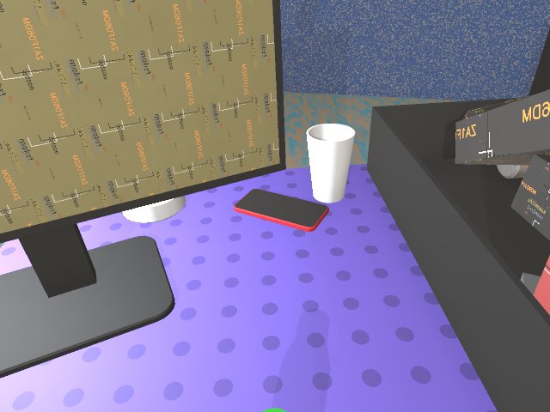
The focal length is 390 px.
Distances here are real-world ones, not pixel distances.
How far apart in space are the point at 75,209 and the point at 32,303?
0.462 feet

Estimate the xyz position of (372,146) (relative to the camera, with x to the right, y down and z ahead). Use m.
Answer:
(0.171, -0.105, 0.676)

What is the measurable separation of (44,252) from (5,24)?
0.238 metres

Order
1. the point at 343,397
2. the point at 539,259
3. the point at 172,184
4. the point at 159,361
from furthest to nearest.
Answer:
the point at 539,259 > the point at 172,184 > the point at 159,361 > the point at 343,397

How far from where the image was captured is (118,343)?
16.40 inches

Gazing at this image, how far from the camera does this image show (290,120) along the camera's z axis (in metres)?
2.792

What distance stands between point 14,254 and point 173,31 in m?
0.410

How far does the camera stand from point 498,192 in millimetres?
630

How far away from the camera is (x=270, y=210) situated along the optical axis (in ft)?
1.992

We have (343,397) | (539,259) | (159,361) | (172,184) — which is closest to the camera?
(343,397)

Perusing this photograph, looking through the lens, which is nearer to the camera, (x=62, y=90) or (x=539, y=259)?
(x=62, y=90)

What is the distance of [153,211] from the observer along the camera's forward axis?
595mm

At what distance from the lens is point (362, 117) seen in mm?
2781

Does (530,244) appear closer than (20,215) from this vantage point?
No

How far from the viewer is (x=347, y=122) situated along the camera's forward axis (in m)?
2.709

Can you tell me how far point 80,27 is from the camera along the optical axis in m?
0.342

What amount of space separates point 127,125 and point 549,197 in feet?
1.413

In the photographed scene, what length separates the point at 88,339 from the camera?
411mm

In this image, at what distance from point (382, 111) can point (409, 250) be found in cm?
26.1

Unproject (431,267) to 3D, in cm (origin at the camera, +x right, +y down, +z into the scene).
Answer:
(18.6, 7.3, 45.6)

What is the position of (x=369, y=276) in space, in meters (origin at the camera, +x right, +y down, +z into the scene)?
(0.118, 0.089, 0.484)

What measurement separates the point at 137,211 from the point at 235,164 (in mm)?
209

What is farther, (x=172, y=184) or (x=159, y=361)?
(x=172, y=184)
